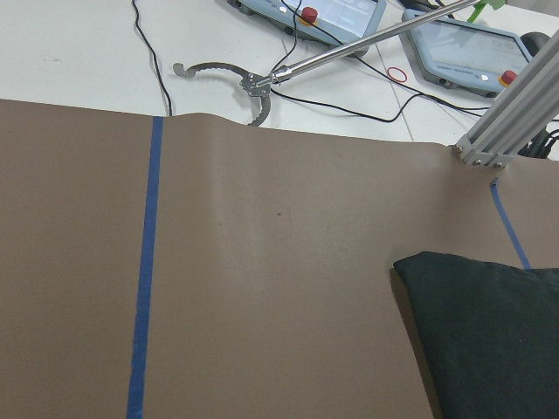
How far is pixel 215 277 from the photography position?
346mm

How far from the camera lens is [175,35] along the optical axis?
2.246 ft

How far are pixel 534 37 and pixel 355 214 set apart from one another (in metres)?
0.885

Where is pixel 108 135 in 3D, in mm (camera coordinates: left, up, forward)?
(169, 75, 401)

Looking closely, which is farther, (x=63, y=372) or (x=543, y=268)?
(x=543, y=268)

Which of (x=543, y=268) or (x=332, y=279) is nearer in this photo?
(x=332, y=279)

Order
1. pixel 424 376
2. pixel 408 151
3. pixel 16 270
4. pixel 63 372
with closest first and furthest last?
pixel 63 372
pixel 16 270
pixel 424 376
pixel 408 151

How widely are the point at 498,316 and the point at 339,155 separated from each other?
0.759 ft

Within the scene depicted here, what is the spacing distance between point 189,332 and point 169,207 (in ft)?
0.385

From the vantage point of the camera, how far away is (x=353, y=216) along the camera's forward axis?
1.384 ft

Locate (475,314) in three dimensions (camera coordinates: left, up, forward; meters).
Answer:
(-0.186, -0.098, 0.385)

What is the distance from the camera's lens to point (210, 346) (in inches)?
12.35

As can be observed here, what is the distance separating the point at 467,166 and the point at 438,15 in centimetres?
47.1

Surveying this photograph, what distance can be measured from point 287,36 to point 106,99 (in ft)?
1.199

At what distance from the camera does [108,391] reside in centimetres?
28.0

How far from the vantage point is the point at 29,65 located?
56.8cm

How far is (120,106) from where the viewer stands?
569mm

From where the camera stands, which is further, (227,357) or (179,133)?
(179,133)

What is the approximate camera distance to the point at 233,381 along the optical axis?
304 mm

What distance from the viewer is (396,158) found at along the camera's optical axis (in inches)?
19.23

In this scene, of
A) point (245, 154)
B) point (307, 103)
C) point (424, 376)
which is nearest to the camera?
point (424, 376)

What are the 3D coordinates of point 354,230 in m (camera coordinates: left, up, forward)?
(-0.075, -0.018, 0.413)

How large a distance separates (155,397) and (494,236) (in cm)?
38.7
